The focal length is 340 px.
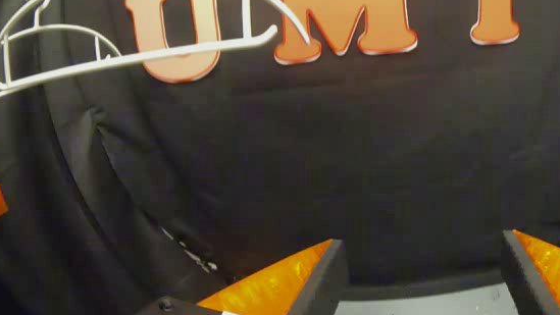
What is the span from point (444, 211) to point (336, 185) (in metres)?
0.38

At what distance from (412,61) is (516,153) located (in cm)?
50.6

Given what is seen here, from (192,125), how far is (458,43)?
783 mm

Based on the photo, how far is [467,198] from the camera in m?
0.94

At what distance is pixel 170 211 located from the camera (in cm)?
110.8

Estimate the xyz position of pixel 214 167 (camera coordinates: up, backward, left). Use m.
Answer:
(-0.039, -0.975, 0.199)

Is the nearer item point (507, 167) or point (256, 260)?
point (507, 167)

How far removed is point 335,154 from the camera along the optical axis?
0.90 m

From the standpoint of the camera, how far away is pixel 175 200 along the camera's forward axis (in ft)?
3.53

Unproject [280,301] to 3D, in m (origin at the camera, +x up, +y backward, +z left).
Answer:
(-0.057, -0.108, 0.005)

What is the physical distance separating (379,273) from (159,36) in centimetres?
114.0

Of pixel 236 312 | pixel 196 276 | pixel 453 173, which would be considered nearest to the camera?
pixel 236 312

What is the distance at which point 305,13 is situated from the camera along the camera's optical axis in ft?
2.41

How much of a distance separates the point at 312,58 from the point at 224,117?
0.981ft

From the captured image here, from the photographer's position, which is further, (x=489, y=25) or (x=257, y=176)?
(x=257, y=176)

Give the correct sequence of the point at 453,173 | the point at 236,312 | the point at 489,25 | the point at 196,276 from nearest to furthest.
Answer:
the point at 236,312, the point at 489,25, the point at 453,173, the point at 196,276

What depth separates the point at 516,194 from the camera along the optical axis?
0.92m

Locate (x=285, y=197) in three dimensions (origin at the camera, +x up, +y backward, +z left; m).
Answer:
(-0.135, -0.994, -0.011)

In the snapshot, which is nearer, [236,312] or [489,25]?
[236,312]

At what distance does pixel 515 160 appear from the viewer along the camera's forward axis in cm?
85.4

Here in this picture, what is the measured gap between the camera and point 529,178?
88.1cm

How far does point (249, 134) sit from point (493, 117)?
71.1 centimetres

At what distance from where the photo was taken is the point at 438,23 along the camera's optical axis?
0.70m
